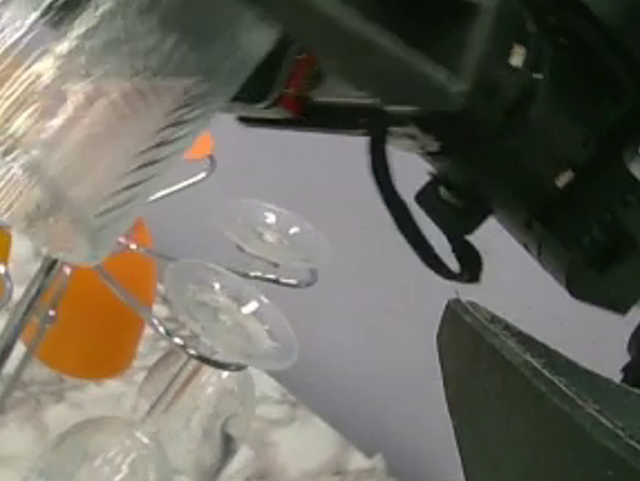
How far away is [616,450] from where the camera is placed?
9.0 centimetres

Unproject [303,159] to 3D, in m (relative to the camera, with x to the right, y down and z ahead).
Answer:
(-0.020, -0.087, 0.949)

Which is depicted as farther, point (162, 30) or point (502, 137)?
point (502, 137)

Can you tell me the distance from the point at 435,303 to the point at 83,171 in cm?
79.7

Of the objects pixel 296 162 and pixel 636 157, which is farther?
pixel 296 162

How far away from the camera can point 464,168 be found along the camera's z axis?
0.297m

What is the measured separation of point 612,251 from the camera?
334 mm

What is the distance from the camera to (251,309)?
37.7cm

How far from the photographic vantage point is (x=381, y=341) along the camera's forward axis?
0.968 meters

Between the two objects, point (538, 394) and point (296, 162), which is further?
point (296, 162)

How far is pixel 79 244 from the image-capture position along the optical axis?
162 mm

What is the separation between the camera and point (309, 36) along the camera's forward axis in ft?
0.558

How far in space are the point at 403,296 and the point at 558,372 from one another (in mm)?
834

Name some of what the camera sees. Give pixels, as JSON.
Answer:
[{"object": "orange glass", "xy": [104, 312]}]

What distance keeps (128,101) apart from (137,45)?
1.0cm

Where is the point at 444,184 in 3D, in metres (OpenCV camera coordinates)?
(0.043, -0.020, 0.316)

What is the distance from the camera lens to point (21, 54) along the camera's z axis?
0.474ft

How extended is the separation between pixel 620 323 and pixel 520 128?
24.24 inches
